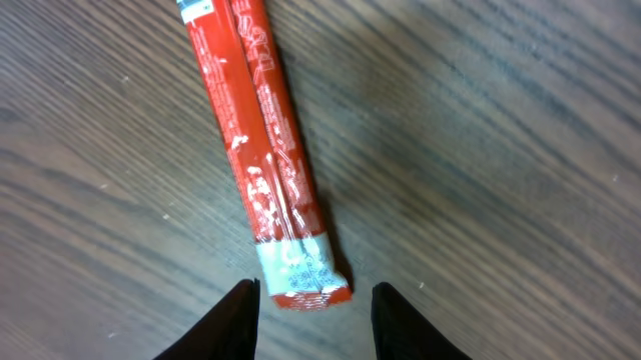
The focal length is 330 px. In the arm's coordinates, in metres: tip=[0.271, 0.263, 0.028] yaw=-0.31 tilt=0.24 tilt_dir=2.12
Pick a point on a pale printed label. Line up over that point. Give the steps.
Pale printed label: at (296, 261)
Where the gripper would land: (330, 254)
Gap right in the image ≈ -0.012 m
Gap up in the image ≈ -0.003 m
Image right, in the arm's axes = (cos(yaw), sin(yaw)) = (cos(-0.31), sin(-0.31)) = (0.952, -0.305)
Image up, in the arm's axes = (-sin(yaw), cos(yaw)) = (0.305, 0.952)
Move = gap right · image right + gap up · image up = -0.012 · (0.952, -0.305) + (-0.003) · (0.305, 0.952) = (-0.012, 0.001) m
Goal = tip + move = (0.271, 0.263) + (-0.012, 0.001) = (0.259, 0.264) m
Length of the move = √((-0.012)² + 0.001²) = 0.012 m
Lined up to begin with (within 0.02 m)? 0.012 < 0.02, so yes
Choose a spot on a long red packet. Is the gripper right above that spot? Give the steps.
Long red packet: at (230, 34)
Where the gripper would land: (330, 254)
Gap right in the image ≈ -0.035 m
Gap up in the image ≈ 0.076 m
Image right, in the arm's axes = (cos(yaw), sin(yaw)) = (cos(-0.31), sin(-0.31)) = (0.952, -0.305)
Image up, in the arm's axes = (-sin(yaw), cos(yaw)) = (0.305, 0.952)
Move = gap right · image right + gap up · image up = -0.035 · (0.952, -0.305) + 0.076 · (0.305, 0.952) = (-0.010, 0.083) m
Goal = tip + move = (0.271, 0.263) + (-0.010, 0.083) = (0.261, 0.346) m
Length of the move = √((-0.010)² + 0.083²) = 0.084 m
Lined up (within 0.02 m)? 0.084 ≥ 0.02, so no
